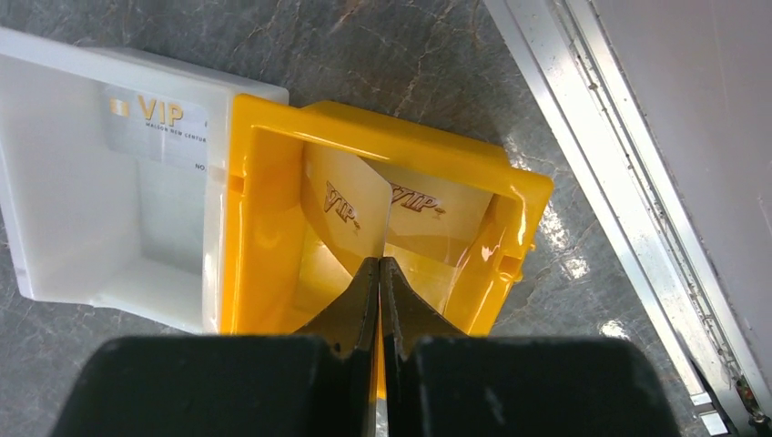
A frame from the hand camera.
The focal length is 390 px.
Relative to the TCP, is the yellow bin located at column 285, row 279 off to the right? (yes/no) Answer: No
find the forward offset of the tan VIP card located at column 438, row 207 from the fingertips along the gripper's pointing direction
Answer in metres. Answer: 0.043 m
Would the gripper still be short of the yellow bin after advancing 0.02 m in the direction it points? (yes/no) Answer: Yes
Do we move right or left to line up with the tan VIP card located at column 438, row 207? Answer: Right
